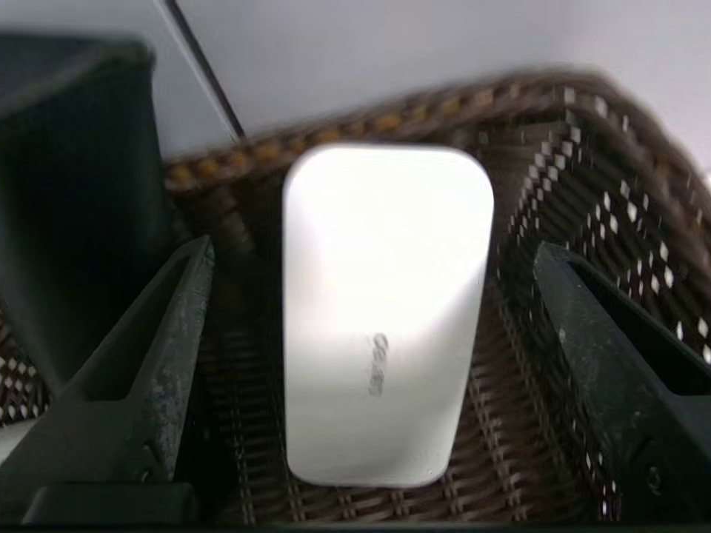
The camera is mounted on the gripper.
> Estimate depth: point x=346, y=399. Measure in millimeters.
Estimated at 152 millimeters.
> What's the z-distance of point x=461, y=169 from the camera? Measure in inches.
5.2 inches from the camera.
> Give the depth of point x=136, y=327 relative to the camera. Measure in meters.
I'd estimate 0.090 meters.
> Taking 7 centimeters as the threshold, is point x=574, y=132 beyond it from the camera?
yes
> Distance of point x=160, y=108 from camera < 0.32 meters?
yes
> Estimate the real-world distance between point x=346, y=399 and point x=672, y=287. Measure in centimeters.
roughly 10.3 centimeters
